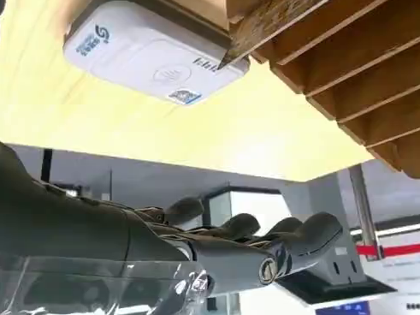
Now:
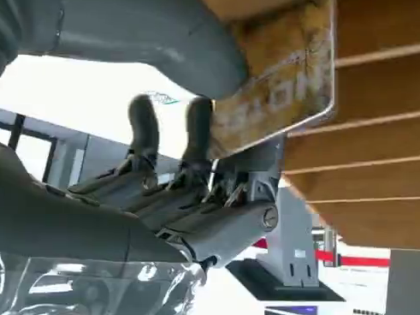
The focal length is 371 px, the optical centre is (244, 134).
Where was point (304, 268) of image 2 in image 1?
[348, 265]
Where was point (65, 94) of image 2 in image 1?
[91, 120]
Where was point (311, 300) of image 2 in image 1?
[361, 296]
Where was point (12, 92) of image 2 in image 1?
[42, 128]
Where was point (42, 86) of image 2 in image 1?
[69, 116]
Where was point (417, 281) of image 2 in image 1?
out of view
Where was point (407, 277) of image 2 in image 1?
out of view
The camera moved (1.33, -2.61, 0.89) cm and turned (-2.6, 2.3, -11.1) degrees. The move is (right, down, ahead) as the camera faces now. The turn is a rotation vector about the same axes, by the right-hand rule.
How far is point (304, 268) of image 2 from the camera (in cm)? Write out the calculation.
Same point in image 1: (348, 265)
Lens distortion: small
With the camera's turn undone = (348, 265) rotated by (2.6, -2.3, 11.1) degrees = (306, 261)
Parallax in y = 261 - 268 = -7 px, too small to triangulate
Depth by eye ~ 151.0 cm
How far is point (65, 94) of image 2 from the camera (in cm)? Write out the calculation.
Same point in image 1: (91, 120)
Lens distortion: small
With the camera's turn undone = (91, 120) rotated by (2.6, -2.3, 11.1) degrees = (80, 71)
Parallax in y = 71 - 94 = -23 px
Pixels from centre = 71 - 134 = -63 px
Depth = (focal length * move down - pixels from centre * move ahead) / parallax = (371 * (-2.61) - (-63) * 0.89) / (-23) = (-968.31 - (-56.07)) / (-23) = -912.24 / (-23) = 39.7 cm
